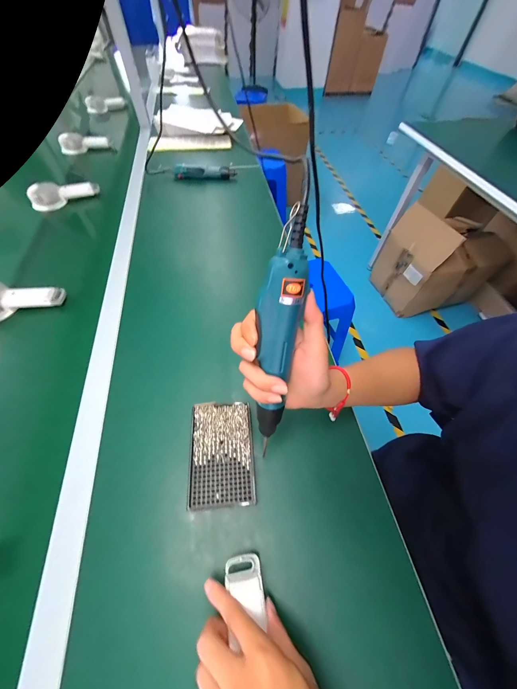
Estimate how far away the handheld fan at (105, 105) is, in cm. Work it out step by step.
Edge pixels: (84, 103), (127, 105)
Actual size ≈ 21.9 cm
Size in pixels = √((127 - 84)² + (105 - 103)²) = 43 px
Focal length ≈ 250 px
Distance from the camera = focal length · actual size / size in pixels = 250 · 21.9 / 43 = 127.3 cm
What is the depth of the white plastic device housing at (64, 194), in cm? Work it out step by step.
Edge pixels: (26, 193), (99, 193)
Actual size ≈ 22.3 cm
Size in pixels = 99 - 26 = 73 px
Distance from the camera = focal length · actual size / size in pixels = 250 · 22.3 / 73 = 76.4 cm
